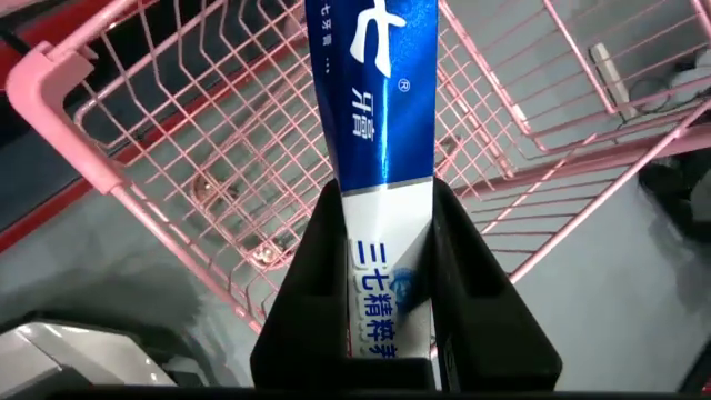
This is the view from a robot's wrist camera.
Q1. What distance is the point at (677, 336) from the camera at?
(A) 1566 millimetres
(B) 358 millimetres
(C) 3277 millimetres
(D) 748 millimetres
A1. A

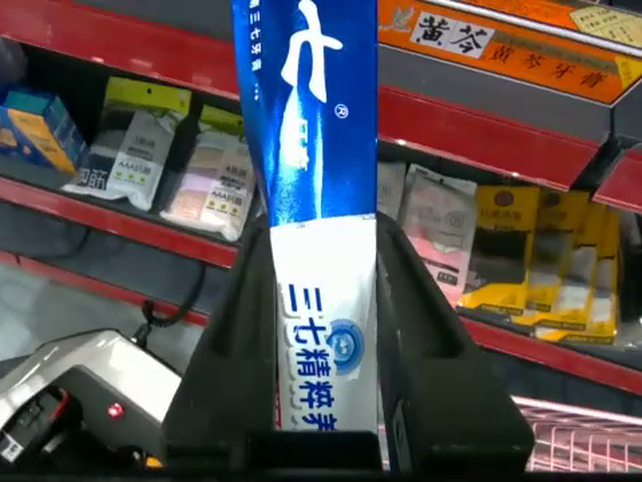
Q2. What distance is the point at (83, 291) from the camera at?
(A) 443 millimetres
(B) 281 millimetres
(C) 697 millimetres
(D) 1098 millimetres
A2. D

